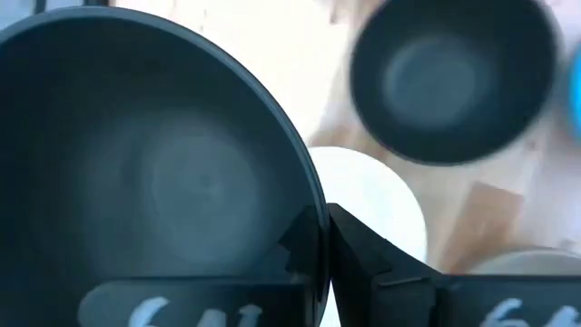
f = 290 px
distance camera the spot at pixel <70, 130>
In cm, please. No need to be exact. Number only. 13
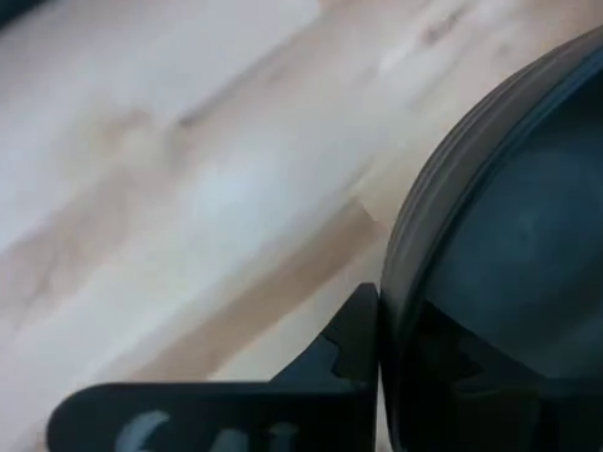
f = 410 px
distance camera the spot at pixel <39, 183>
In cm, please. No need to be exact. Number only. 25
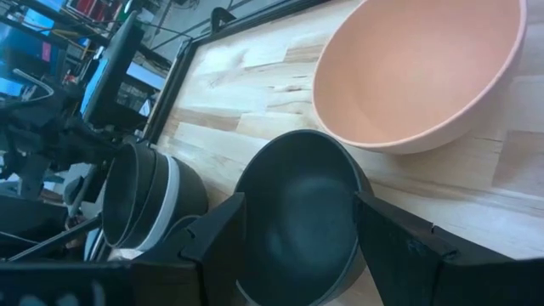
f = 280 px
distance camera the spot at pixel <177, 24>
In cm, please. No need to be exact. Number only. 394
